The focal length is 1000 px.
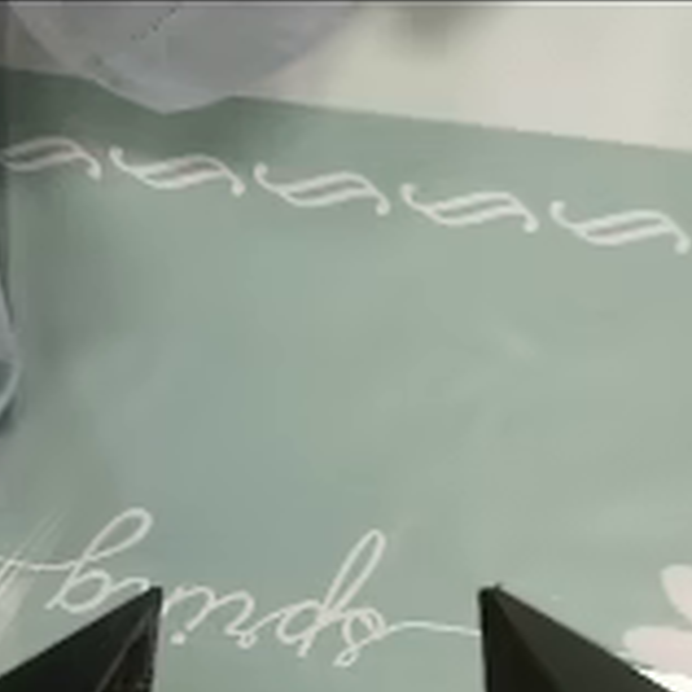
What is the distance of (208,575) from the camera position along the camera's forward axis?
0.277m

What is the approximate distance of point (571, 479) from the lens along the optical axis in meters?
0.258

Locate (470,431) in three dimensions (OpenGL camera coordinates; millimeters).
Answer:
(32, -22, -257)

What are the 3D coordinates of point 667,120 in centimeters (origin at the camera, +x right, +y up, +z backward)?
(7.2, 5.0, -23.2)

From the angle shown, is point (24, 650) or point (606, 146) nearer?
point (606, 146)

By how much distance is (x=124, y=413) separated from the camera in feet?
0.870

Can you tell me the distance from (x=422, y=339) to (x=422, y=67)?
0.064 m

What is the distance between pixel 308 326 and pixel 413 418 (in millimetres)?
36

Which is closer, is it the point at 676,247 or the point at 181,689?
the point at 676,247

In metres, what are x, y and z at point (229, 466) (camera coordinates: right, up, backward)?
(-0.031, -0.032, -0.266)

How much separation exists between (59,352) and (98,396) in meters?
0.015

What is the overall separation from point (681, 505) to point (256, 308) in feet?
0.391

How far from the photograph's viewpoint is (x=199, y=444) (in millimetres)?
265

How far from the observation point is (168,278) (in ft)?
0.831

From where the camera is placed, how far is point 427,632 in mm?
275

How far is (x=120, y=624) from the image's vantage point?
16.9 cm

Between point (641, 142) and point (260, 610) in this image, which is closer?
point (641, 142)

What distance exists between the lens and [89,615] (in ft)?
0.934

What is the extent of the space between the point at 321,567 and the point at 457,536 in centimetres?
3.8

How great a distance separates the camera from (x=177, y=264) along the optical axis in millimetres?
252
